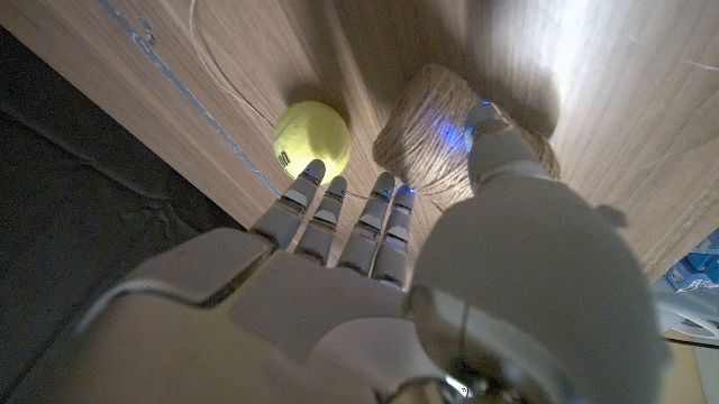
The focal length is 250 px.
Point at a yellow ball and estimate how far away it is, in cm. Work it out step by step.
Pixel: (311, 134)
Edges: (274, 135), (351, 145)
Span in pixels = √((351 − 274)² + (145 − 135)²) = 78 px
Real span ≈ 6.3 cm
Depth = focal length × real span / span in pixels = 250 × 6.3 / 78 = 20.2 cm
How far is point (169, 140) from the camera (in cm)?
41.5
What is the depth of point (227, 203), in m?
0.559
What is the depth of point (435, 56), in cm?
16.1
